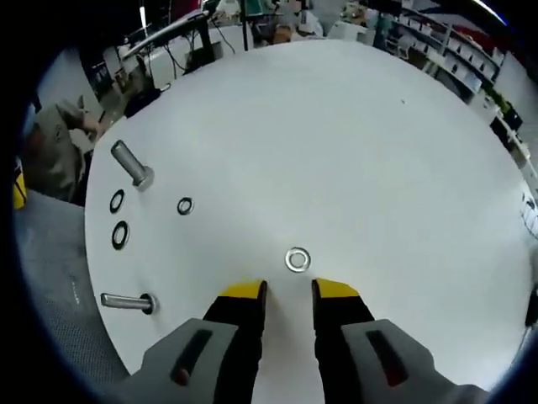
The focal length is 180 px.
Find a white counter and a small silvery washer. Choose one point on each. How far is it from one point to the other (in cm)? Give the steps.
White counter: at (353, 135), depth: about 20.8 cm
Small silvery washer: at (298, 260), depth: about 13.8 cm
Difference in the image plane: about 15.7 cm
Depth difference = 20.8 - 13.8 = 7.0 cm
Total distance = sqrt(difference in the image plane^2 + depth difference^2) = sqrt(15.7^2 + 7.0^2) = 17.2 cm
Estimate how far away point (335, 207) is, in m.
0.16
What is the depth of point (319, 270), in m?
0.13
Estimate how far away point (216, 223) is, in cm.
15.4
